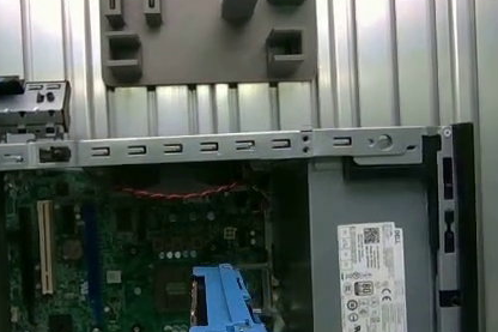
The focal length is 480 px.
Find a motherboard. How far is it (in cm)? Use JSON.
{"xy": [104, 254], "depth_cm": 44.6}
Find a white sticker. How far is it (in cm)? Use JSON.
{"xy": [372, 276], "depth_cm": 30.6}
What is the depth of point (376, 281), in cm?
30.6
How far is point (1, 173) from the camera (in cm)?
44.0
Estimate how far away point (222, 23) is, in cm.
45.5
